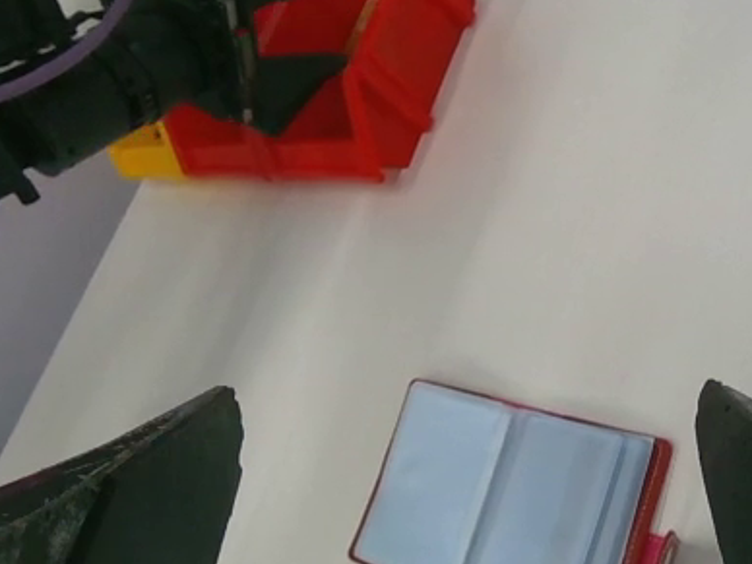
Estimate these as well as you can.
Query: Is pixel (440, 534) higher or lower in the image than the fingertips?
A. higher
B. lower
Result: B. lower
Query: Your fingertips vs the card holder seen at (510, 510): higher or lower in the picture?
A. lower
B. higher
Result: B. higher
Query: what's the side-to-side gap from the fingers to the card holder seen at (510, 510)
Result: right by 0.5 in
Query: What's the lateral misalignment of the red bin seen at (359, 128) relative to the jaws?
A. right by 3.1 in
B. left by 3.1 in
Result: B. left by 3.1 in
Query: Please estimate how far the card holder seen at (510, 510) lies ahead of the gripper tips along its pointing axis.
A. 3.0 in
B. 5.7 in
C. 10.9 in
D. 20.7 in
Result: A. 3.0 in
